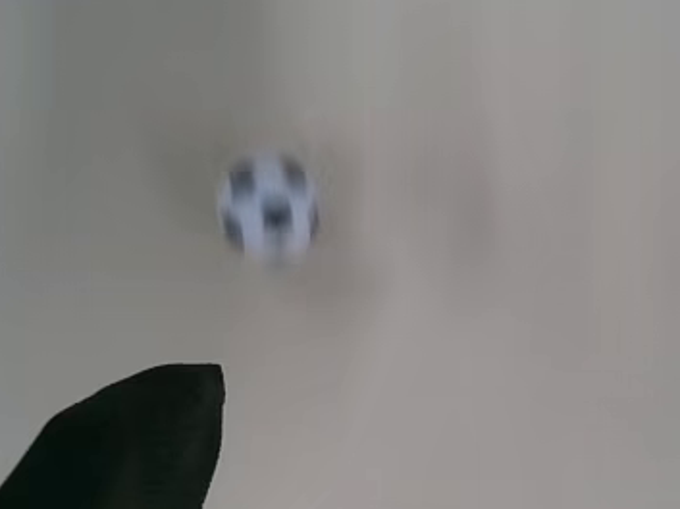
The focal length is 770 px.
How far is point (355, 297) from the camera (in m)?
0.182
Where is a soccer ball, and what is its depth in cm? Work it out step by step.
Pixel: (264, 199)
Edges: (218, 207), (316, 207)
Apparent size = 316 - 218 = 98 px
Actual size ≈ 2.2 cm
Distance = focal length × actual size / apparent size = 770 × 2.2 / 98 = 17.3 cm
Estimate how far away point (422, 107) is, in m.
0.206
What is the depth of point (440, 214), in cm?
19.7
